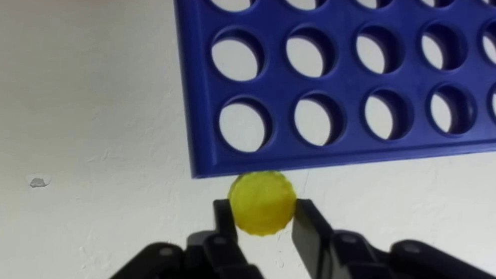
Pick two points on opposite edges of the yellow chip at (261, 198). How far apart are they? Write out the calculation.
Actual span ≈ 2.9 cm
Edge pixels: (254, 172), (272, 234)
Span in pixels = √((272 − 254)² + (234 − 172)²) = 65 px
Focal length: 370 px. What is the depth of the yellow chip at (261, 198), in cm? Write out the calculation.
Depth = focal length × actual span / span in pixels = 370 × 2.9 / 65 = 16.5 cm
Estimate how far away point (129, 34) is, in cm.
36.6
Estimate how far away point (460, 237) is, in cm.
46.1
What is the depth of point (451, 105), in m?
0.19
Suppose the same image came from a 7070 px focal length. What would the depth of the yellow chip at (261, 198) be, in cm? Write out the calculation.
Depth = focal length × actual span / span in pixels = 7070 × 2.9 / 65 = 315.4 cm
